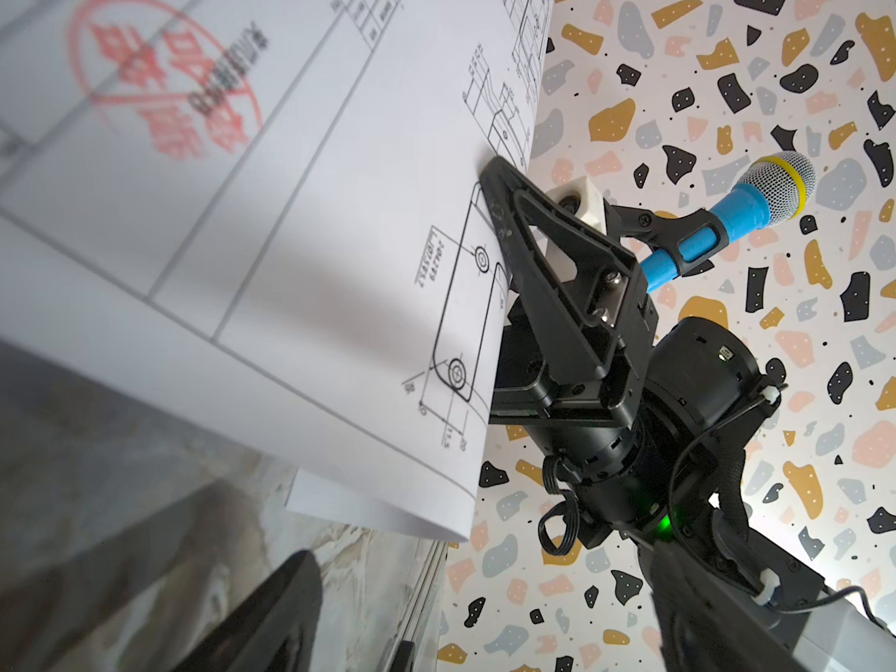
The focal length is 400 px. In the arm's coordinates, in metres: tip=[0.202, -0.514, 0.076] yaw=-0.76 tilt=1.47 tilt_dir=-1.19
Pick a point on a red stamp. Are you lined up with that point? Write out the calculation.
Red stamp: at (179, 86)
Spot straight below the gripper: (240, 546)
Offset right in the image ~ 0.037 m (measured in the arm's xy plane; from this camera angle, the point appears left of the landing spot)
Offset up in the image ~ 0.082 m
Image right, in the arm's axes = (cos(yaw), sin(yaw)) = (cos(-0.76), sin(-0.76)) = (0.725, -0.689)
Image up, in the arm's axes = (-sin(yaw), cos(yaw)) = (0.689, 0.725)
Move = offset right * image right + offset up * image up = 0.037 * (0.725, -0.689) + 0.082 * (0.689, 0.725) = (0.083, 0.034) m
Target = tip + move = (0.202, -0.514) + (0.083, 0.034) = (0.285, -0.480) m
Distance to move = sqrt(0.083**2 + 0.034**2) = 0.090 m
Lined up (within 0.02 m)? 0.090 >= 0.02, so no
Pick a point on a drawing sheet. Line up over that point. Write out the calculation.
Drawing sheet: at (207, 144)
Spot straight below the gripper: (240, 546)
Offset right in the image ~ 0.032 m (measured in the arm's xy plane; from this camera angle, the point appears left of the landing spot)
Offset up in the image ~ 0.076 m
Image right, in the arm's axes = (cos(yaw), sin(yaw)) = (cos(-0.76), sin(-0.76)) = (0.725, -0.689)
Image up, in the arm's axes = (-sin(yaw), cos(yaw)) = (0.689, 0.725)
Move = offset right * image right + offset up * image up = 0.032 * (0.725, -0.689) + 0.076 * (0.689, 0.725) = (0.076, 0.033) m
Target = tip + move = (0.202, -0.514) + (0.076, 0.033) = (0.278, -0.481) m
Distance to move = sqrt(0.076**2 + 0.033**2) = 0.083 m
Lined up already (within 0.02 m)? 0.083 >= 0.02, so no
